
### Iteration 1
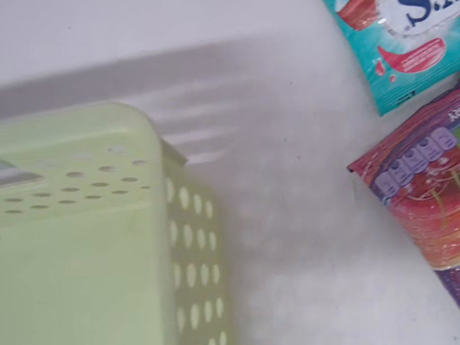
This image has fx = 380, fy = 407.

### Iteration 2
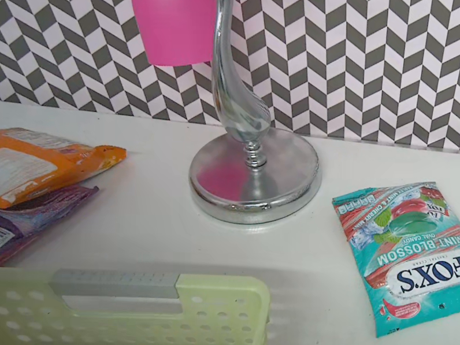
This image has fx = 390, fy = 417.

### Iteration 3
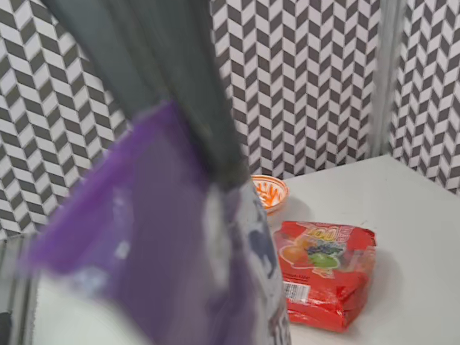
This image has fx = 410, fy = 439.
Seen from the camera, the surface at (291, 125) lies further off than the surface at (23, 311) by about 28.4 cm.
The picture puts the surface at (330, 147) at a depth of 83.5 cm.
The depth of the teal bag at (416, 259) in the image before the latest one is 35.5 cm.
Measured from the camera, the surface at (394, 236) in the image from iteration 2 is 38.2 cm away.
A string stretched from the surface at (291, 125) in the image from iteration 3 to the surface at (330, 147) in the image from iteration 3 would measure 10.0 cm.
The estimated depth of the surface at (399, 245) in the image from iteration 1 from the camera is 17.9 cm.
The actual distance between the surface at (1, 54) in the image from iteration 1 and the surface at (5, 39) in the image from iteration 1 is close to 0.9 cm.
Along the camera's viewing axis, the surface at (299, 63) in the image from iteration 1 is 21.2 cm out.
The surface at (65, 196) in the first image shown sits 19.9 cm from the camera.
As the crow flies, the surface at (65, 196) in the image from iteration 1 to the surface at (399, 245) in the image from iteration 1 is 16.7 cm.
